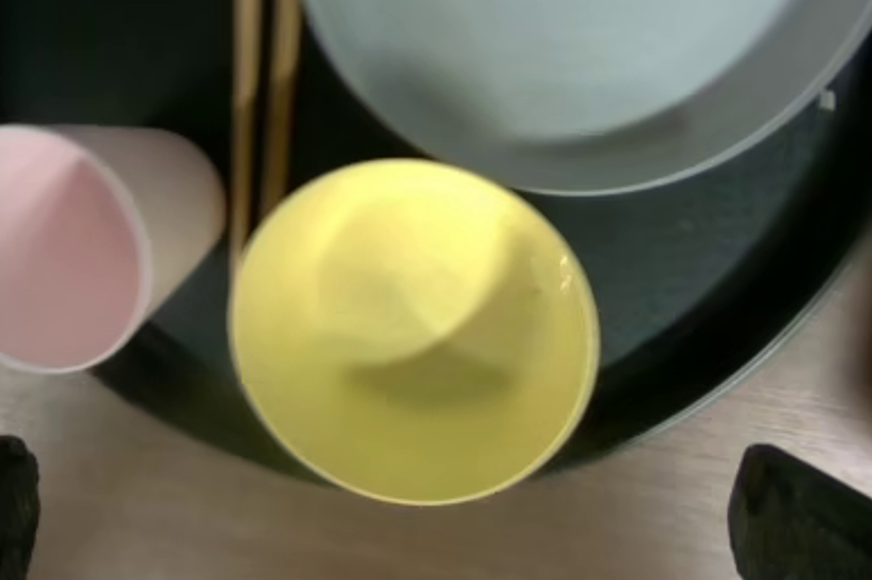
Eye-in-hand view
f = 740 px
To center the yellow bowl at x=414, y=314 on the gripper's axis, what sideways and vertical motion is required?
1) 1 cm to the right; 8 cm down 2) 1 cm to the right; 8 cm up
1
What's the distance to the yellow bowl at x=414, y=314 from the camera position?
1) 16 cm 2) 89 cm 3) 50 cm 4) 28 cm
4
